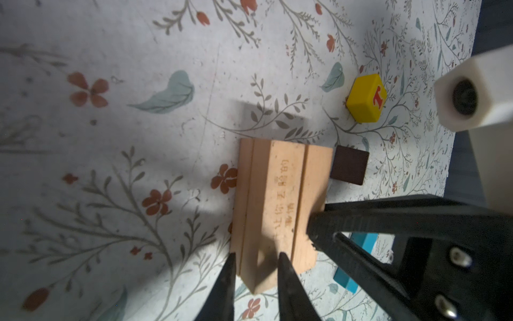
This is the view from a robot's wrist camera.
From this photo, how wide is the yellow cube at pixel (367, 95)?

roughly 0.033 metres

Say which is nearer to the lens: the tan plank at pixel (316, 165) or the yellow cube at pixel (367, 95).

the tan plank

